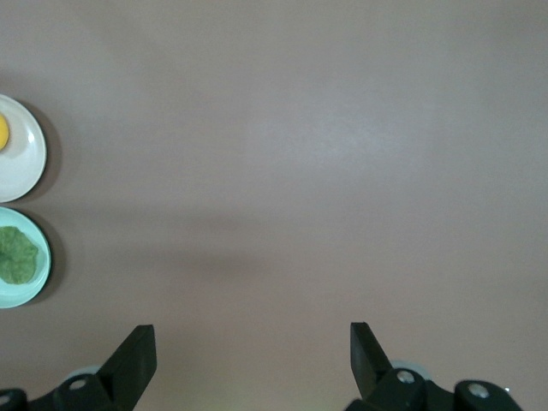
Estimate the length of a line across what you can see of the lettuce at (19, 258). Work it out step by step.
Physical size ~ 10.7 cm
Edges: (19, 229), (19, 283)
Size in the image = 283 - 229 = 54 px
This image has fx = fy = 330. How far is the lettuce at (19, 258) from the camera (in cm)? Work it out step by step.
Distance = focal length * physical size / size in the image = 330 * 10.7 / 54 = 65.4 cm
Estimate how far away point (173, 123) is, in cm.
61.5
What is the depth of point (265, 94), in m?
0.605
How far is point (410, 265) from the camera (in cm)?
63.5
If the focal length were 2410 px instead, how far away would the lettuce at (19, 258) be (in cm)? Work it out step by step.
Distance = focal length * physical size / size in the image = 2410 * 10.7 / 54 = 477.5 cm
